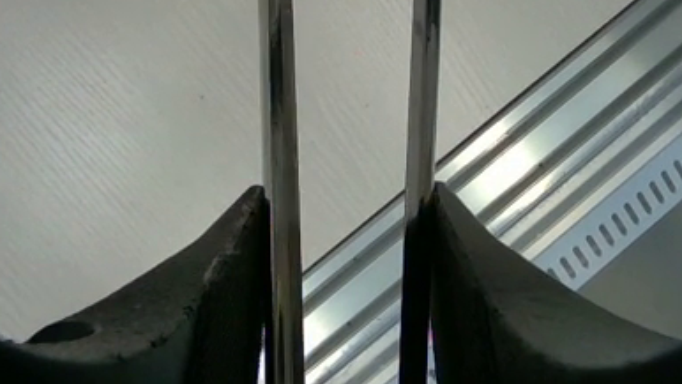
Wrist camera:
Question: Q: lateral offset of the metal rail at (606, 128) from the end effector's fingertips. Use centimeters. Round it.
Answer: 16 centimeters right

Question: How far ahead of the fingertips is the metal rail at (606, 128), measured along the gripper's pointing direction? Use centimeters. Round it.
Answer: 19 centimeters

